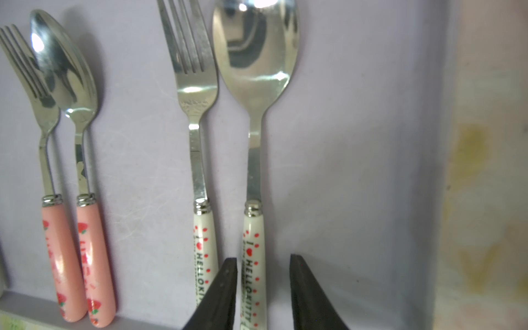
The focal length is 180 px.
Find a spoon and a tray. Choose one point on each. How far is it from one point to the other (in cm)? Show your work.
Spoon: pixel (61, 61), depth ≈ 9.6 cm
Tray: pixel (354, 146), depth ≈ 8.2 cm
Offset in the image plane ≈ 15.2 cm
Depth offset = 9.6 - 8.2 = 1.4 cm
Distance = sqrt(offset in the image plane^2 + depth offset^2) = sqrt(15.2^2 + 1.4^2) = 15.3 cm
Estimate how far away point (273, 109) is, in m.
0.088
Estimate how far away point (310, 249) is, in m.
0.094
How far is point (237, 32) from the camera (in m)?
0.083
